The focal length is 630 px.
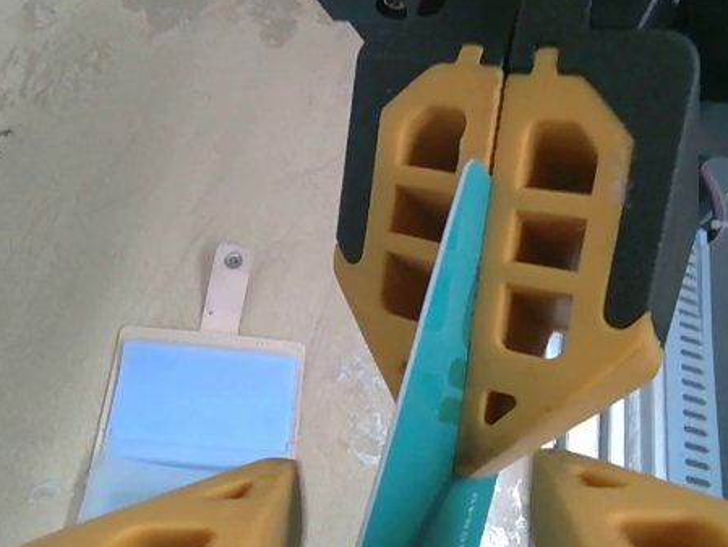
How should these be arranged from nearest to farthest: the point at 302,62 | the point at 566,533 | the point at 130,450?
the point at 566,533
the point at 130,450
the point at 302,62

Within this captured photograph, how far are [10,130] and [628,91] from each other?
42.5cm

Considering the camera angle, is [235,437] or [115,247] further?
[115,247]

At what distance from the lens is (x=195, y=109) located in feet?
1.46

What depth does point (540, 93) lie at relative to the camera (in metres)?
0.09

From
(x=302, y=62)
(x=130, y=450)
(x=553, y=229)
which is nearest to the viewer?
(x=553, y=229)

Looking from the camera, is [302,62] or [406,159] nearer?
[406,159]

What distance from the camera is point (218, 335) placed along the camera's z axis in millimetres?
378

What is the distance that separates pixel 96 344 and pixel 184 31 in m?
0.25

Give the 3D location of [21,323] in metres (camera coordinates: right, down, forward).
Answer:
(-0.189, 0.027, 0.362)

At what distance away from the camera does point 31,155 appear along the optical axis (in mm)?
407

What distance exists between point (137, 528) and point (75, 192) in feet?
1.22

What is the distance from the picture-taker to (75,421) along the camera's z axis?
346 mm

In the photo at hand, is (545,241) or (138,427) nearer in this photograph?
(545,241)

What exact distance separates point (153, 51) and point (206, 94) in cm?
5.3

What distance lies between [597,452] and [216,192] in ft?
0.98

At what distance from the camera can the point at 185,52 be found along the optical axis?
46.6 centimetres

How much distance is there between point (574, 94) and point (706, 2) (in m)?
0.04

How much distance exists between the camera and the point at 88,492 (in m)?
0.33

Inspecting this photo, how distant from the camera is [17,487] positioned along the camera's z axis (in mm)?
328

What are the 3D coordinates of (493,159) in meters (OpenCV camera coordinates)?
(0.020, -0.017, 0.095)

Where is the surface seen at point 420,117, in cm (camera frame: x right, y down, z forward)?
(0.9, -2.5, 10.0)

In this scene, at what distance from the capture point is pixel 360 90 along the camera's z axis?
10.6cm
